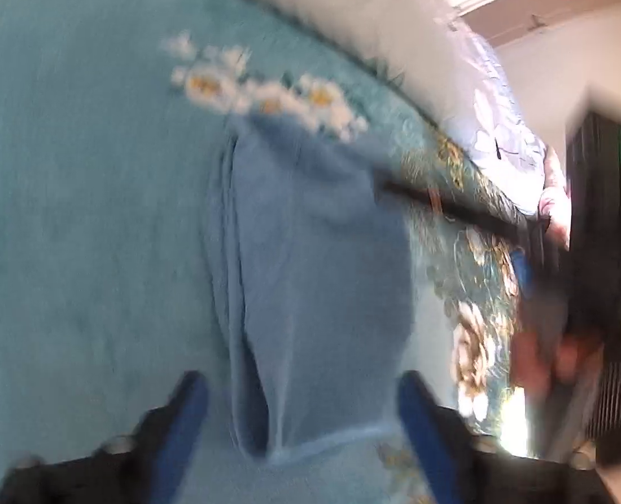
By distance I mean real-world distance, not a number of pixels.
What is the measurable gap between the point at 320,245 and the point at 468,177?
0.454m

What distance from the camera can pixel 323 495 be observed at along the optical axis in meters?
0.219

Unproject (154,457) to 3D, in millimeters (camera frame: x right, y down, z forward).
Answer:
(-36, 47, 64)

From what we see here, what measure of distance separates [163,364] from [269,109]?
23.1 centimetres

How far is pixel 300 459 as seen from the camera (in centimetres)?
21.6

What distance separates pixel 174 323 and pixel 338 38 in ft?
1.231

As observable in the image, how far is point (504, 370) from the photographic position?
1.657 feet

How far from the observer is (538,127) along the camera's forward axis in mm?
2401

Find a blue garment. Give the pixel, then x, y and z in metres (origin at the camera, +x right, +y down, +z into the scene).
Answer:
(318, 283), at (0.006, 0.023, 0.255)

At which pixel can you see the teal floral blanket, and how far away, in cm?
[36,261], 14.4 cm

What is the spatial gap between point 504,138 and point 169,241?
29.69 inches

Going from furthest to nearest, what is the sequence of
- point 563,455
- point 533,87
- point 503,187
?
point 533,87 → point 503,187 → point 563,455

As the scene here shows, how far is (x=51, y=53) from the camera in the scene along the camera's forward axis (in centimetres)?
16.6

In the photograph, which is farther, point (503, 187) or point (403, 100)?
point (503, 187)

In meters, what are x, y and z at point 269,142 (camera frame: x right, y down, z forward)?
(-0.033, -0.089, 0.270)

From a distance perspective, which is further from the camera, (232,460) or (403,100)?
(403,100)

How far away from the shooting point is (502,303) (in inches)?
21.91

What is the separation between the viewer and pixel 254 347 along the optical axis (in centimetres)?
21.8

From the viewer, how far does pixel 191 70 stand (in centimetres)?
24.8
